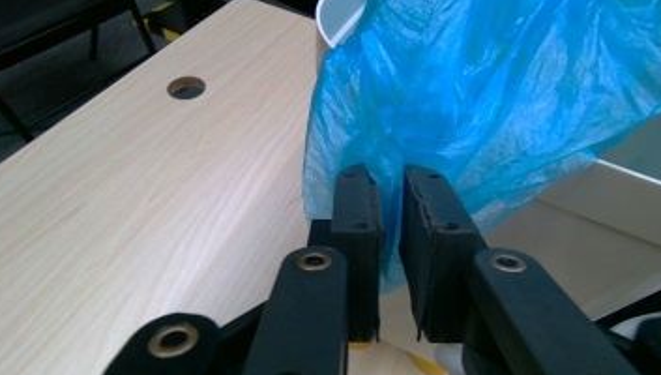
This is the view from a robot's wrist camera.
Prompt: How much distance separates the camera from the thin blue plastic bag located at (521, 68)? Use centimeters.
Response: ~12.7 cm

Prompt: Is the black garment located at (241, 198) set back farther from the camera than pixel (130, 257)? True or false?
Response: Black garment not found

